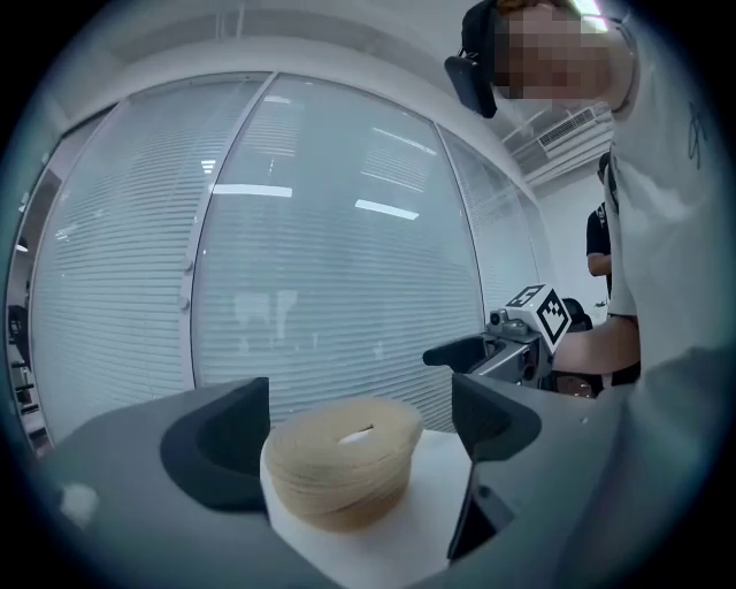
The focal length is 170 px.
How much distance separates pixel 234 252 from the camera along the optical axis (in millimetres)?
374

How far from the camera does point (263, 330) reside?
39.3 cm

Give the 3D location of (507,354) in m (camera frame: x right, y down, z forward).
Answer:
(0.149, 0.060, 0.150)

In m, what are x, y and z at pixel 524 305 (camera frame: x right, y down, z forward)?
(0.213, 0.009, 0.187)

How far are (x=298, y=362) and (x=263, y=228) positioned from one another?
37.1 cm

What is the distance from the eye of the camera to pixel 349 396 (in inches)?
18.02

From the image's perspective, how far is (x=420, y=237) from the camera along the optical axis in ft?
2.037

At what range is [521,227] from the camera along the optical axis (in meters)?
1.133

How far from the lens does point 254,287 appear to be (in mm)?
392

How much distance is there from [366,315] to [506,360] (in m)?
0.390

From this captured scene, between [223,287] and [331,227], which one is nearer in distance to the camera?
[223,287]

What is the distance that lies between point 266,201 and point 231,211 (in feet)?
0.327

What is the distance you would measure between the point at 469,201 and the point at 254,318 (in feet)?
3.636

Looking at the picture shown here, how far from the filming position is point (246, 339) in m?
0.372

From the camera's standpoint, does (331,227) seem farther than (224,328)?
Yes

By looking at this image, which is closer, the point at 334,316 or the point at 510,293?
the point at 334,316

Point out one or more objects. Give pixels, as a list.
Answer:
- box [342,458]

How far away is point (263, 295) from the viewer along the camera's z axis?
0.400m
